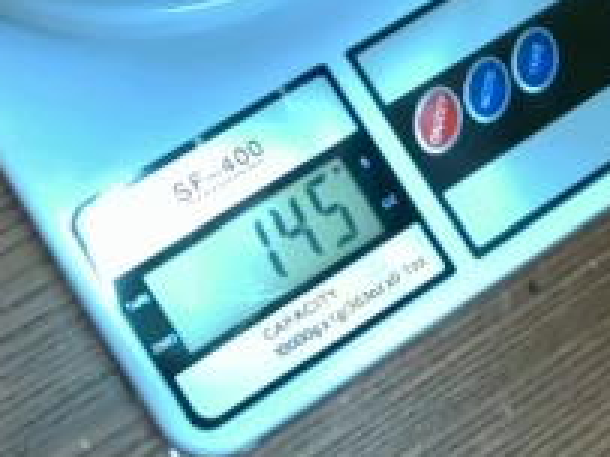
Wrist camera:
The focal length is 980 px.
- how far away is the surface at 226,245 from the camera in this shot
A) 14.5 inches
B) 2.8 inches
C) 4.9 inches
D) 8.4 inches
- D
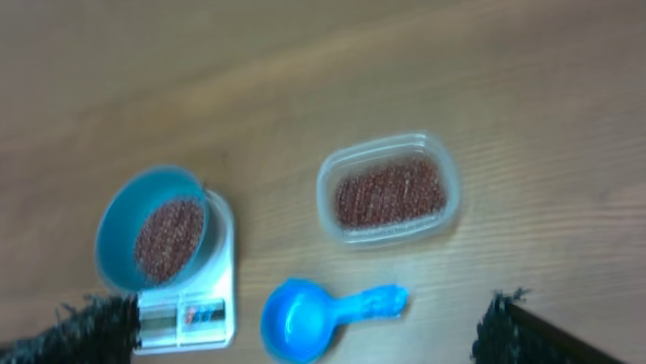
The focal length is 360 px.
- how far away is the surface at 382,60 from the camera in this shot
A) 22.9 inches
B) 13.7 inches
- A
